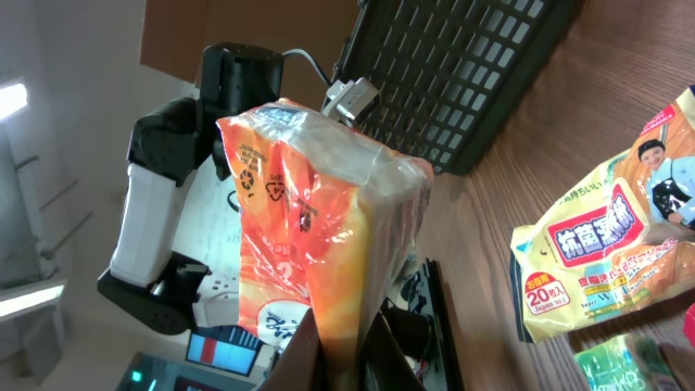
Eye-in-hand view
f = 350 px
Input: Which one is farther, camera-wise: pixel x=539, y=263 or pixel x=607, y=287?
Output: pixel x=539, y=263
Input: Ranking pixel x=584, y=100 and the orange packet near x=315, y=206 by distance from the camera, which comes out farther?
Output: pixel x=584, y=100
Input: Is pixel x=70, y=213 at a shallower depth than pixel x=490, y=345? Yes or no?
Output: no
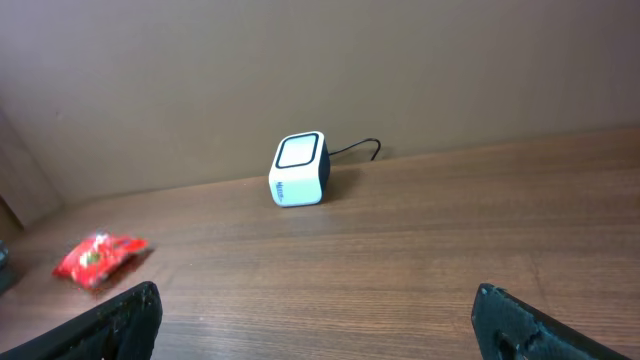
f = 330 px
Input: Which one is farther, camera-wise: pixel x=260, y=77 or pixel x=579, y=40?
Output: pixel x=260, y=77
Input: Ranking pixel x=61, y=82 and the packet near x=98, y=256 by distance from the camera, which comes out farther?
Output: pixel x=61, y=82
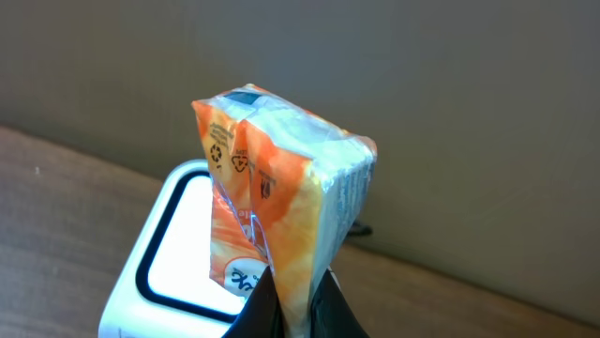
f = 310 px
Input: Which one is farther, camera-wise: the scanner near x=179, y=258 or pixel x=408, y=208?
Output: pixel x=408, y=208
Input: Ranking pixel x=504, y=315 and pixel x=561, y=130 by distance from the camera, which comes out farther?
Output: pixel x=504, y=315
